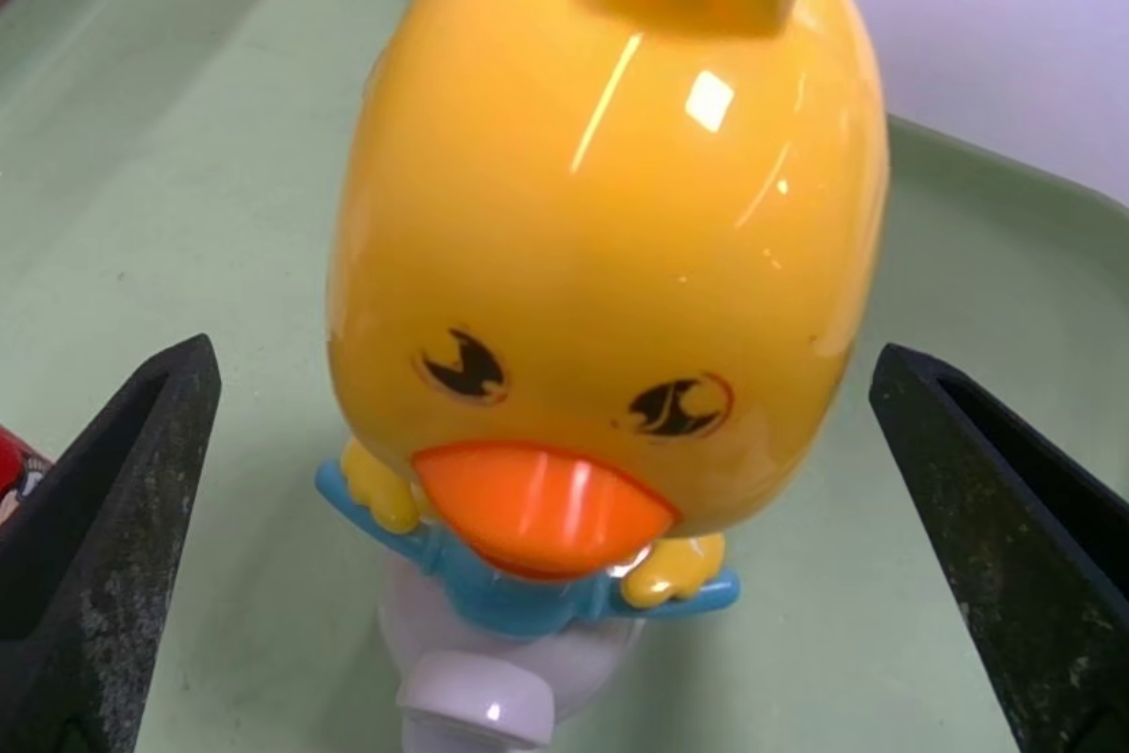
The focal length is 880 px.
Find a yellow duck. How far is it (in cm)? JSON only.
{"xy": [616, 193], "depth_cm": 5.9}
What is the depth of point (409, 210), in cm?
6.3
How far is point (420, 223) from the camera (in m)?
0.063
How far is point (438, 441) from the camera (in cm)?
7.4
